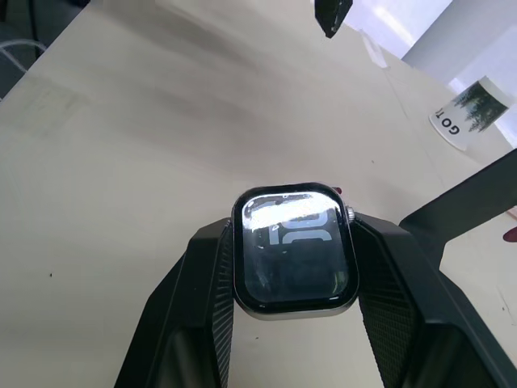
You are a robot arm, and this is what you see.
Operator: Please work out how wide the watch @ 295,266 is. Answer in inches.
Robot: 1.3 in.
